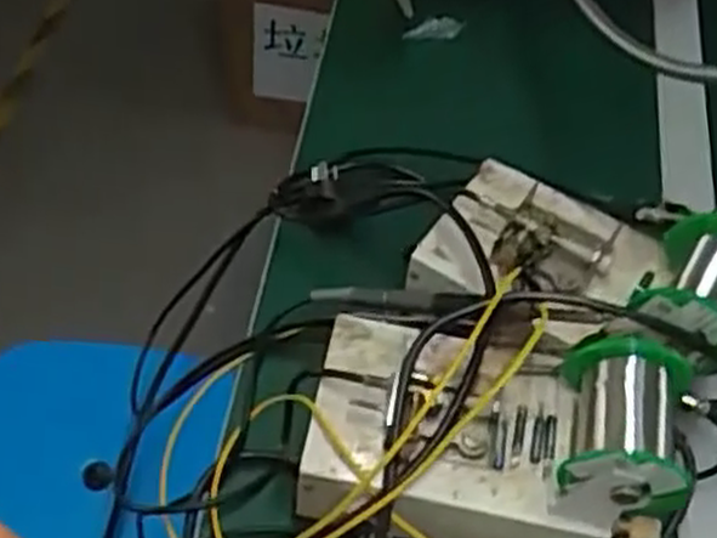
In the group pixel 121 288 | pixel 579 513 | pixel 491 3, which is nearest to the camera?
pixel 579 513

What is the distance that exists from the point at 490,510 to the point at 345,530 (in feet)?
0.282

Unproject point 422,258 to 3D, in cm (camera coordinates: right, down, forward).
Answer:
(4.3, -0.7, 65.2)

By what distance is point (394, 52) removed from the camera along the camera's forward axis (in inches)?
36.60

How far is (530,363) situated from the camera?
0.601 metres

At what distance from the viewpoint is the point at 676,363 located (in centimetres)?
55.6

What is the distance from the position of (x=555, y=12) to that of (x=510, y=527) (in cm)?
51.5

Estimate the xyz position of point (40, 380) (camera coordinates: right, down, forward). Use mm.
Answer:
(-314, 110, 925)

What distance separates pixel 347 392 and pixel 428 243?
0.444 feet

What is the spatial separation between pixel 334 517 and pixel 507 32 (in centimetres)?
54.7

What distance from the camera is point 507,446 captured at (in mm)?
557

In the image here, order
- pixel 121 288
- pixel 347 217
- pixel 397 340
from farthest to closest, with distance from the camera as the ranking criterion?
pixel 121 288 → pixel 347 217 → pixel 397 340

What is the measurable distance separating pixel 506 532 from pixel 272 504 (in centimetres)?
14.8

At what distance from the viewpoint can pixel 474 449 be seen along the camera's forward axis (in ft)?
1.847

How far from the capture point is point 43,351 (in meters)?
0.927

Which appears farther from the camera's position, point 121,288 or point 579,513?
point 121,288

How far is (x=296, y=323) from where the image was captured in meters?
0.663

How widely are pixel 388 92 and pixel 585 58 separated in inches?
7.72

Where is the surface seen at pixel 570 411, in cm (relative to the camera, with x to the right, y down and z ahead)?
(12.8, 8.6, 58.2)

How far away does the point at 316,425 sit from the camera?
22.10 inches

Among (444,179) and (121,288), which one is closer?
(444,179)

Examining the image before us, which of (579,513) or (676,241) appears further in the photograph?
(676,241)

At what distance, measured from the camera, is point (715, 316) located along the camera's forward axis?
0.556m
